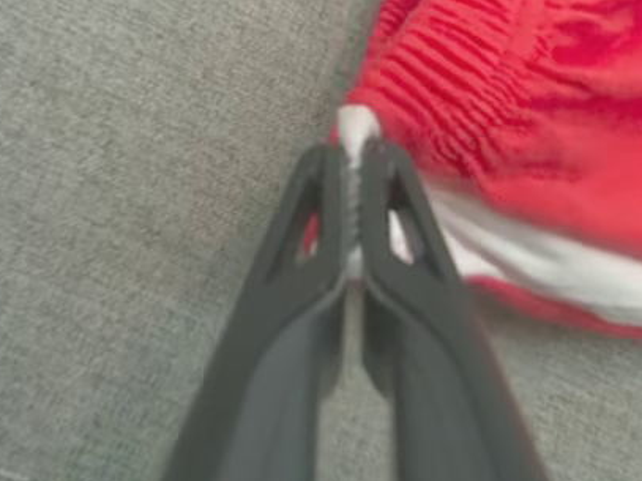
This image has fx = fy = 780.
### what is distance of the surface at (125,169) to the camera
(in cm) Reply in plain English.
The depth is 14.1 cm.

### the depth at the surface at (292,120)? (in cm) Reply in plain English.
Roughly 15.5 cm from the viewpoint.

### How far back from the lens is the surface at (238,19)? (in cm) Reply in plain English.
The surface at (238,19) sits about 15.6 cm away.

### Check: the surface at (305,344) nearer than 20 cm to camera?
Yes

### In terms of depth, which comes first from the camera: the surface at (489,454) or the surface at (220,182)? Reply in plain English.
The surface at (489,454) is in front.

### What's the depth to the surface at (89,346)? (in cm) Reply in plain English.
13.5 cm from the camera.

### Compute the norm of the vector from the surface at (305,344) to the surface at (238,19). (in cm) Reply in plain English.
Close to 9.8 cm.

